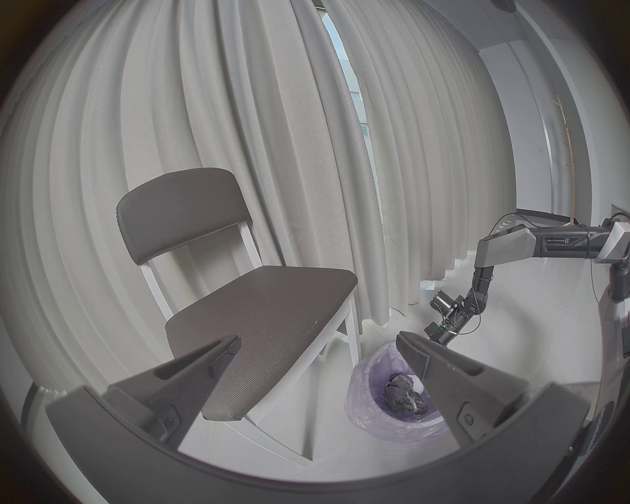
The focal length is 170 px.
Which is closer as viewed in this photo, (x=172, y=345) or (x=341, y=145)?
(x=172, y=345)

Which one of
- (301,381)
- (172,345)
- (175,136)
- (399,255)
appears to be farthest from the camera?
(399,255)

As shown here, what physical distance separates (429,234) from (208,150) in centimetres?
110.2

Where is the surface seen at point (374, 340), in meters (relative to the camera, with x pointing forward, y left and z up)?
(0.688, -0.271, -0.391)

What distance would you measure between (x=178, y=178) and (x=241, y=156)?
19.5 cm

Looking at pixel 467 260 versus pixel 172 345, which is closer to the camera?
pixel 172 345

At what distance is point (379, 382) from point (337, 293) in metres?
0.30

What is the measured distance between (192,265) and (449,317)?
824 millimetres

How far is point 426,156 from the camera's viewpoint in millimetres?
697

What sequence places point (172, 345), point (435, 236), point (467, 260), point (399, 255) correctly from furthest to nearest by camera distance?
point (467, 260) > point (435, 236) > point (399, 255) > point (172, 345)

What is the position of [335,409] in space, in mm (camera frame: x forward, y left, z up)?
(430, -71, -509)

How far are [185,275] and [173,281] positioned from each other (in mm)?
54

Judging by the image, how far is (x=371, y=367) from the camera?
1.151 ft

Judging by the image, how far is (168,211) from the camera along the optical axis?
0.36m

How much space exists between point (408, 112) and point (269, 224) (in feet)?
2.81

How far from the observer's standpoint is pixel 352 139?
1.641 ft

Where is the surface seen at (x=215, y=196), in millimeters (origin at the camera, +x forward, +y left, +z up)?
(461, 300, 172)

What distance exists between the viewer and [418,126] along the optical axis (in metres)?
0.65

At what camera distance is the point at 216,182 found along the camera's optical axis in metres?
0.46

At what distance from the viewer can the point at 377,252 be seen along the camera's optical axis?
0.62 meters

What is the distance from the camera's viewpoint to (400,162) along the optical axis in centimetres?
59.9

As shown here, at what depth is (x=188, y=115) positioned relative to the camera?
0.43m
